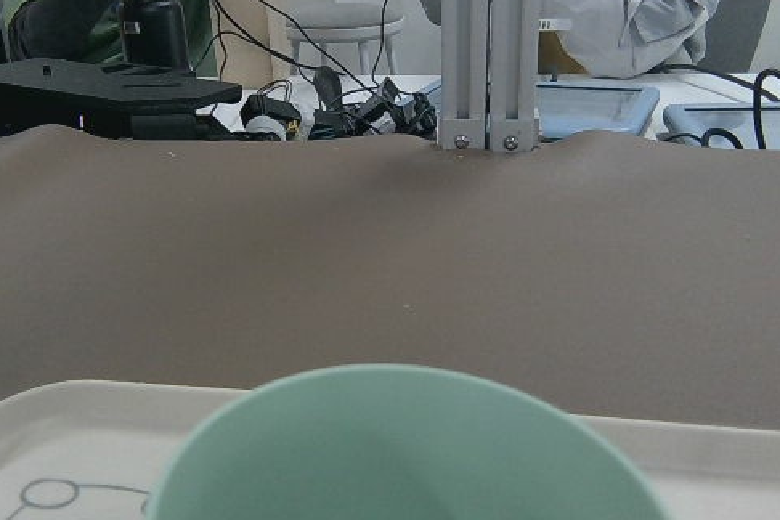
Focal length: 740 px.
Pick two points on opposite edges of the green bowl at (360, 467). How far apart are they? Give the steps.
Physical size: about 8.8 cm
Opposite edges: (167, 468), (633, 468)
Apparent size = 633 - 167 = 466 px
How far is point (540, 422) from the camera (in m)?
0.157
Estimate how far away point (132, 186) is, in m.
0.496
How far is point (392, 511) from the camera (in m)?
0.173
